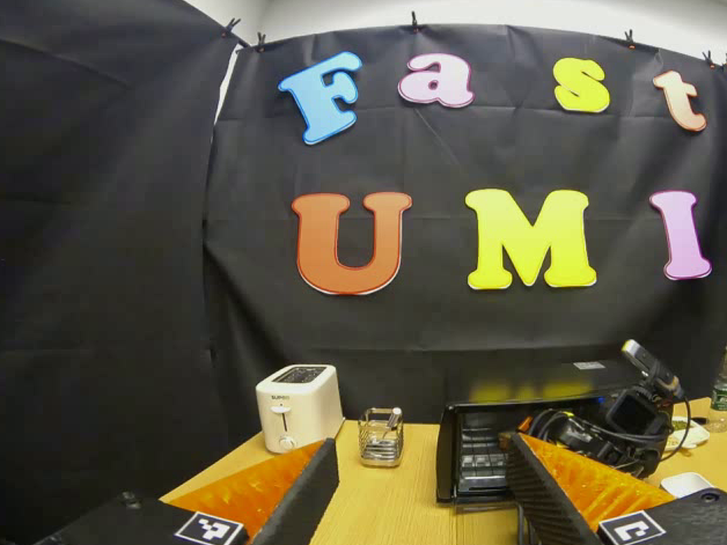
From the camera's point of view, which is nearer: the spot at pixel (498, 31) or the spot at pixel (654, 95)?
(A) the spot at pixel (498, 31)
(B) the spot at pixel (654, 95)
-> B
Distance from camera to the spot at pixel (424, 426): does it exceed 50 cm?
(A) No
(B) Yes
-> B
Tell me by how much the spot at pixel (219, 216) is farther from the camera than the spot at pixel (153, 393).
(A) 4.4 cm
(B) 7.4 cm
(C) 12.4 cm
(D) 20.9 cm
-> D
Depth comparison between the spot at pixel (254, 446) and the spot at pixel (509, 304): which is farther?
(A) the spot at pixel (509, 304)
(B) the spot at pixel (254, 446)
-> A
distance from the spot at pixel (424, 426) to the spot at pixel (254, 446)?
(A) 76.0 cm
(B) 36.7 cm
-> B
